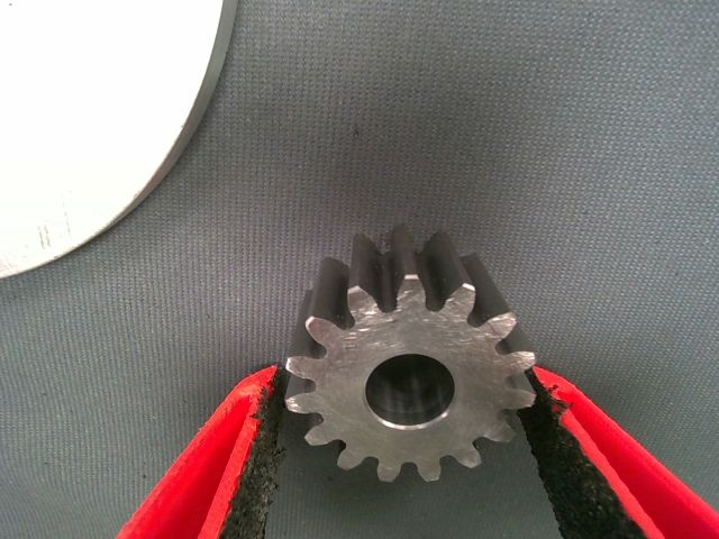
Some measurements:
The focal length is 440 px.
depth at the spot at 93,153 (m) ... 0.075
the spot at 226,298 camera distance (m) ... 0.093
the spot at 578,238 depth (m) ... 0.088
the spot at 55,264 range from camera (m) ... 0.090
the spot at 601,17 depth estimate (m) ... 0.072
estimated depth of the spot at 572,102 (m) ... 0.078
